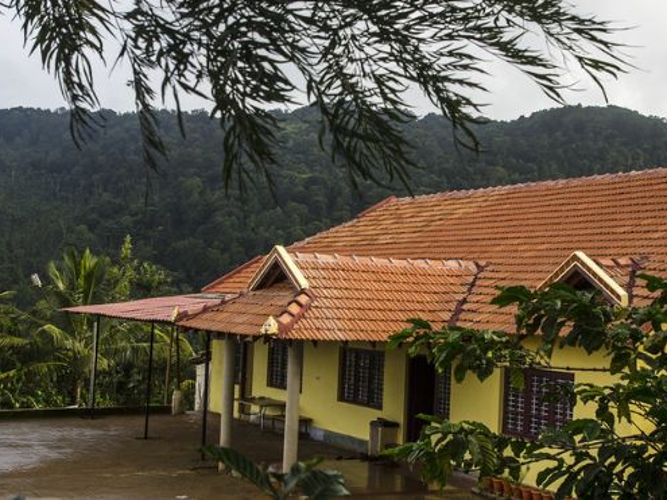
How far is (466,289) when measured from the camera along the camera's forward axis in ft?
49.4

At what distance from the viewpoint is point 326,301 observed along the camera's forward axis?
13.7 meters

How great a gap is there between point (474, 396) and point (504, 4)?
1097 centimetres

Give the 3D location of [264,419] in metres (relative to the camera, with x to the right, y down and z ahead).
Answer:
(-1.38, 3.40, 18.54)

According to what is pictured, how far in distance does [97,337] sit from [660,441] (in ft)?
53.7

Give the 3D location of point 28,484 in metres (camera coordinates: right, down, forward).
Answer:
(-4.16, 3.21, 12.73)

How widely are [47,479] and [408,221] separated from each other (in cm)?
951

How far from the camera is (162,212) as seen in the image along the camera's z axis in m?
31.9

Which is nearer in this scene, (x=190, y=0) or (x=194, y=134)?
(x=190, y=0)

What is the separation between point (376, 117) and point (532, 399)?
10405 mm

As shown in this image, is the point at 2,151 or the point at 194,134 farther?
the point at 2,151

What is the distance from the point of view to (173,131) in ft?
16.0

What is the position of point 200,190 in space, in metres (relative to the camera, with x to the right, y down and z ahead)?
(-3.90, -1.73, 27.09)

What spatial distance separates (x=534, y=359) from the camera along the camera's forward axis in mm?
4927

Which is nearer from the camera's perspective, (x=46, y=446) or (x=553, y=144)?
(x=46, y=446)

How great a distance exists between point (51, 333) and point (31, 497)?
1024cm

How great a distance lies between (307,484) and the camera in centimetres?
169

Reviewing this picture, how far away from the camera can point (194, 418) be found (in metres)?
19.9

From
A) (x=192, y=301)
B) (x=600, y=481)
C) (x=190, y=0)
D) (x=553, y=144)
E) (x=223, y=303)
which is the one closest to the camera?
(x=190, y=0)

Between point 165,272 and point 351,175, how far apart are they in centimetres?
2590

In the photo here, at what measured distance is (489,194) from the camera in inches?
747

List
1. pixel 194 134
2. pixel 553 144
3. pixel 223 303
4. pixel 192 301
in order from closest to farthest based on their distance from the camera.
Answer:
1. pixel 194 134
2. pixel 223 303
3. pixel 192 301
4. pixel 553 144

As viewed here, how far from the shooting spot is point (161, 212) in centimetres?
3199
